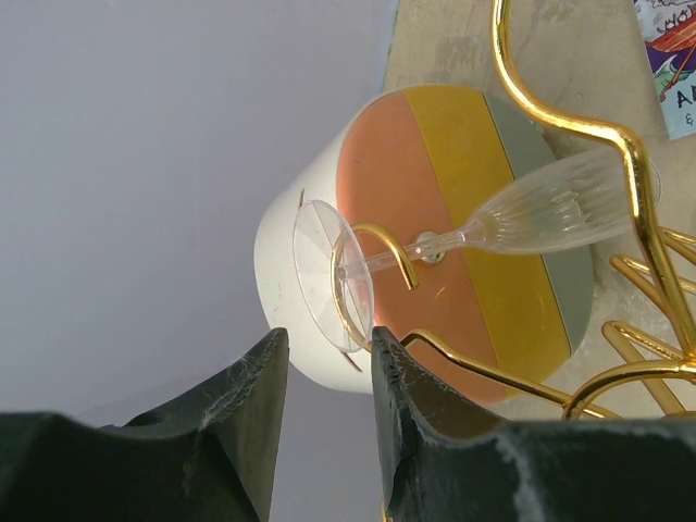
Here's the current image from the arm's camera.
### what is distance of pixel column 452, row 82 to the camera
Use meters.
It's roughly 0.460 m from the lens.

### Which one's nearer, pixel column 628, row 23 or pixel column 69, row 327?
Should be pixel column 628, row 23.

### From pixel column 69, row 327, how far is pixel column 667, row 60 (meters)?
They're about 0.637 m apart.

